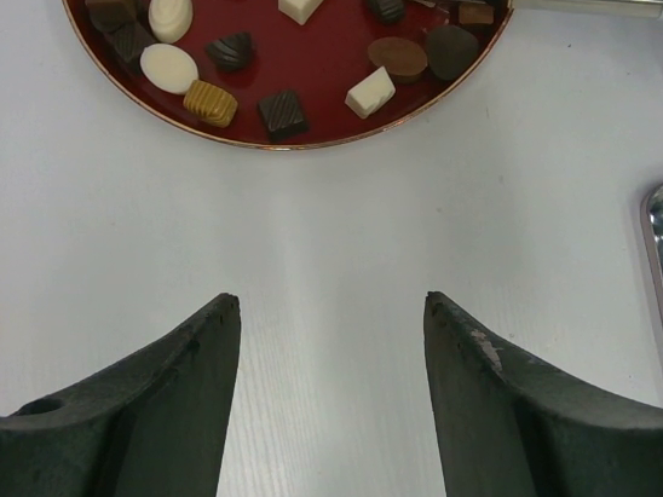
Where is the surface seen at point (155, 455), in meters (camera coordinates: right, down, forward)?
(-0.026, 0.031, 0.079)

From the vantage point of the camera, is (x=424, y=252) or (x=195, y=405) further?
(x=424, y=252)

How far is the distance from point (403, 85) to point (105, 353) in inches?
9.64

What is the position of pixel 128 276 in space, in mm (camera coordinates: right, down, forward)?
(-125, 17, 323)

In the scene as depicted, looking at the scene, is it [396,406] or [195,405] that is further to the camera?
[396,406]

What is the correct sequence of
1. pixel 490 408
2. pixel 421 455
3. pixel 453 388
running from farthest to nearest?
pixel 421 455
pixel 453 388
pixel 490 408

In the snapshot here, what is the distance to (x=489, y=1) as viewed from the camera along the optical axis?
0.32m

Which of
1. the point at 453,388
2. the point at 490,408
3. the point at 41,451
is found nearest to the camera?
the point at 41,451

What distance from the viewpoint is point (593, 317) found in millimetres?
310

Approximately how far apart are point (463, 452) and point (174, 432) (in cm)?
5.5

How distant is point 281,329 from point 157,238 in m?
0.10

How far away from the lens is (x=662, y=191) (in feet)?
1.03

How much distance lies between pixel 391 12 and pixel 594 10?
12.1 centimetres

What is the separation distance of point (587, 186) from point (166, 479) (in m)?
0.31

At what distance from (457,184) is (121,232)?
21.2cm

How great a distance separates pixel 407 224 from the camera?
32.2 centimetres

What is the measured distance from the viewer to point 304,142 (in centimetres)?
31.8

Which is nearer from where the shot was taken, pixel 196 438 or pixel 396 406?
pixel 196 438

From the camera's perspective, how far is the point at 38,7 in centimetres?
34.9

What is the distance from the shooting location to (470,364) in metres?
0.10

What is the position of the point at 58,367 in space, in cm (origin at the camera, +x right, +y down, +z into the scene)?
(-16.5, 7.1, 31.7)

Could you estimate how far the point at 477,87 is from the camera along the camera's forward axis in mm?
332

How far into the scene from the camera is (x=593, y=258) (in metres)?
0.32
